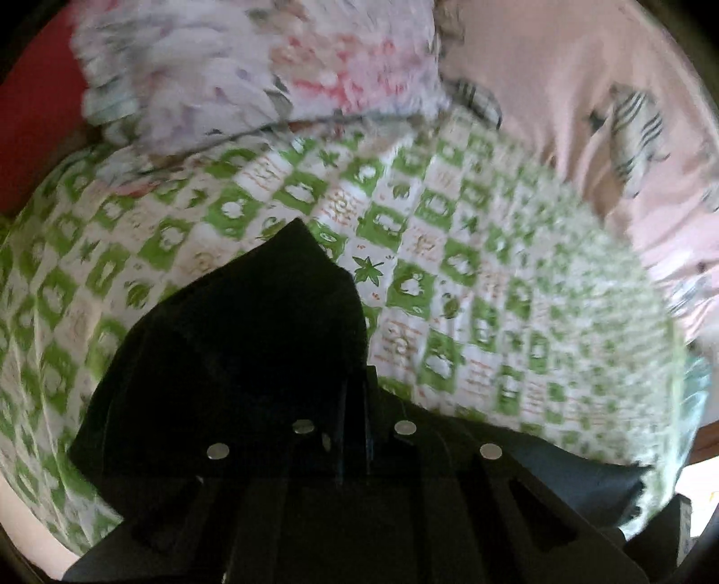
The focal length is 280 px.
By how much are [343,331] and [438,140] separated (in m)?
0.28

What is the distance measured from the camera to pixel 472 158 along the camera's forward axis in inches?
11.48

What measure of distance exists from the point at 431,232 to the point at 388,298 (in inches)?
3.31

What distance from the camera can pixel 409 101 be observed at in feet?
0.85

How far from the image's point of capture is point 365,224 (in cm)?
23.1

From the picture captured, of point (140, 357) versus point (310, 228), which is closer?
point (140, 357)

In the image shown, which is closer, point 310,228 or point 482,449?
point 482,449

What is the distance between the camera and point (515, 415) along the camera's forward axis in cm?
20.9

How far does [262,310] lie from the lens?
13.9 centimetres

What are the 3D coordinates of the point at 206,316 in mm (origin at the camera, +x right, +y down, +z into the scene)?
(-78, 8, 133)

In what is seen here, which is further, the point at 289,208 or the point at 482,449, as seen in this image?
the point at 289,208

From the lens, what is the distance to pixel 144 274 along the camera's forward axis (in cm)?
16.2

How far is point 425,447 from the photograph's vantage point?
0.225 feet

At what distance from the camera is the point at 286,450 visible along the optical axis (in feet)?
0.22

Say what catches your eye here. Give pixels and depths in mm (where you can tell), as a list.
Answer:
- green-and-white checked bedsheet (450,252): 245 mm
- pink cover (562,90)
- black pants (252,351): 135 mm
- floral pillow (252,68)

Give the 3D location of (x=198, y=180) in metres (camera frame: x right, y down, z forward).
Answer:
(-0.137, -0.107, 0.200)

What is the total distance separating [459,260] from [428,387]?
4.78 inches

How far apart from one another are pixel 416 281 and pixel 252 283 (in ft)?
0.44
